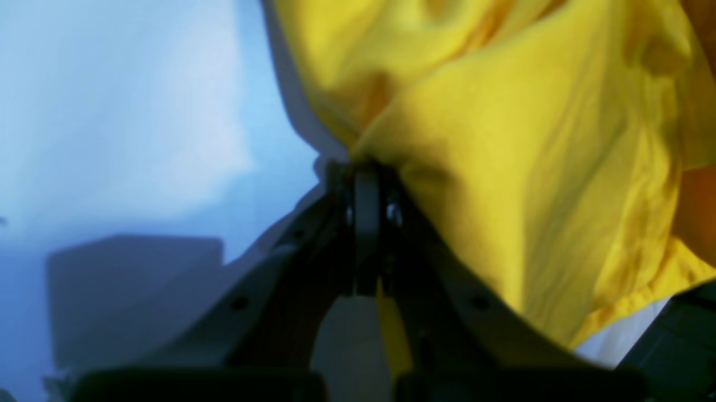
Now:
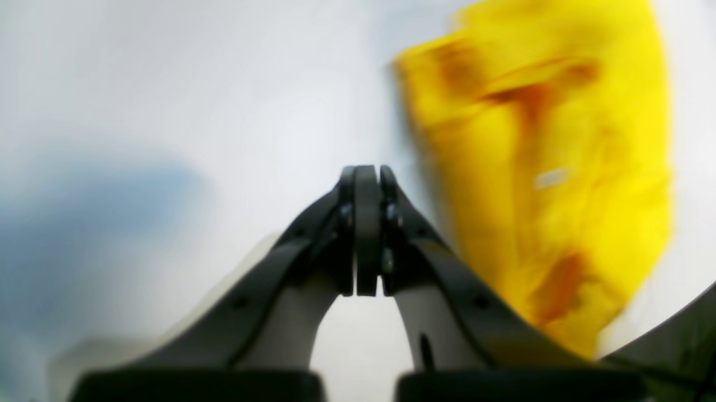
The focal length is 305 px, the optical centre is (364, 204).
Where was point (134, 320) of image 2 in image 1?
out of view
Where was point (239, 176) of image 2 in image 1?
out of view
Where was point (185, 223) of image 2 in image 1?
out of view
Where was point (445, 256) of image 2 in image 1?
on the gripper
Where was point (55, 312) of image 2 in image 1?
out of view
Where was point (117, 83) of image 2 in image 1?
out of view
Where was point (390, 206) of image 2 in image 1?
on the gripper
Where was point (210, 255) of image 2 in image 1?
out of view
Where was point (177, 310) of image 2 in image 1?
out of view
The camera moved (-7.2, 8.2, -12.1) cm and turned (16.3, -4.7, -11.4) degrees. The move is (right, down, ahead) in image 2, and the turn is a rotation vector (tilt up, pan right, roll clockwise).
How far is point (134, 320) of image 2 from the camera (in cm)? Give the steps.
Match in image 1: out of view, so can't triangulate
Depth ~ 14.3 cm
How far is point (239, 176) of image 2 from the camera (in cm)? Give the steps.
Match in image 1: out of view, so can't triangulate
Depth ~ 16.5 cm
